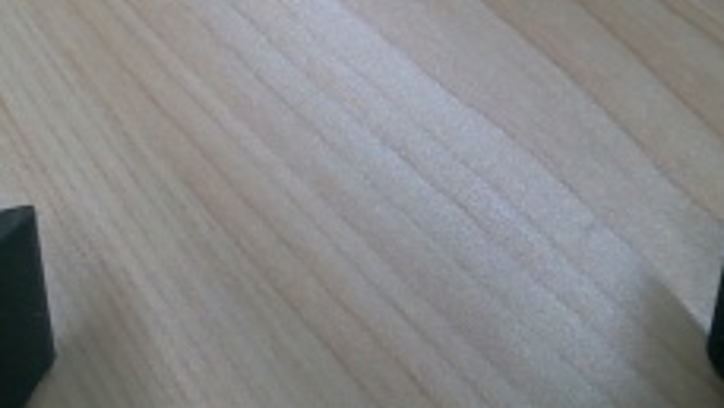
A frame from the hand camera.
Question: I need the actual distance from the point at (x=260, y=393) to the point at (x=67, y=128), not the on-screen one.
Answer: About 4.7 centimetres

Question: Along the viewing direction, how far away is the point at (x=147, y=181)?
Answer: About 9.3 centimetres

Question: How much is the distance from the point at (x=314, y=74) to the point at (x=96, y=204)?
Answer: About 3.7 centimetres

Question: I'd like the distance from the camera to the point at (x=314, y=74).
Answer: About 10.3 centimetres

